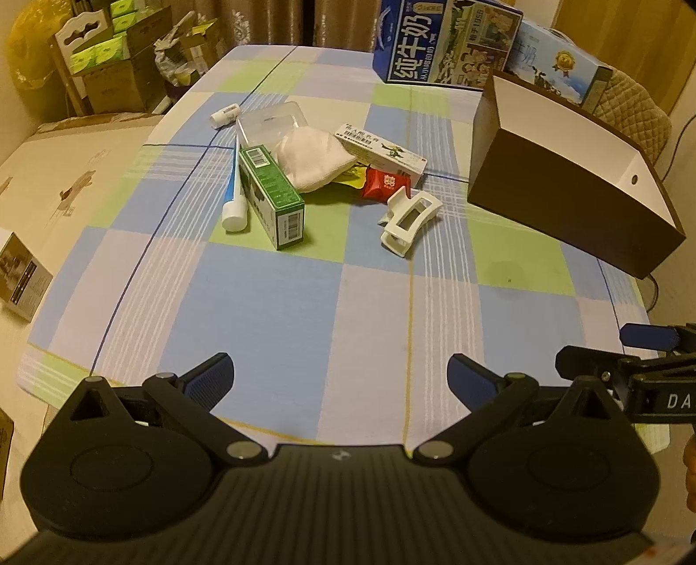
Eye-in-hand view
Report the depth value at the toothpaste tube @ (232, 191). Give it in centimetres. Estimated at 33.1 centimetres.
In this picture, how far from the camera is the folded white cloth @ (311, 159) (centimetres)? I'd say 34.8 centimetres.
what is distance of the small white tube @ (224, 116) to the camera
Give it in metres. Roughly 0.431 metres from the viewpoint.
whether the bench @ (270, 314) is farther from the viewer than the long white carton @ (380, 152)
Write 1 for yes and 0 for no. 0
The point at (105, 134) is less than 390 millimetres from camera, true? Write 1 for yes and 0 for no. 0
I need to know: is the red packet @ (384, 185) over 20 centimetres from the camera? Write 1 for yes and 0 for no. 1
